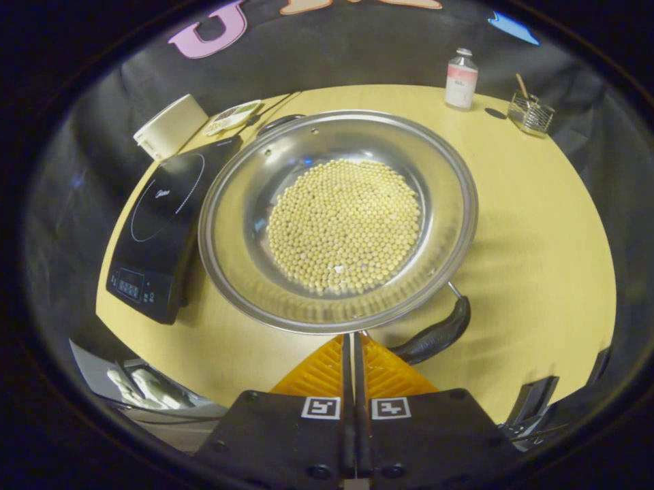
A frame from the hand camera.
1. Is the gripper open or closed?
The gripper is closed, or very nearly so.
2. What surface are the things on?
A light wooden table
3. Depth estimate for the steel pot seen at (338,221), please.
about 22.3 centimetres
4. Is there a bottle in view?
Yes, near the back
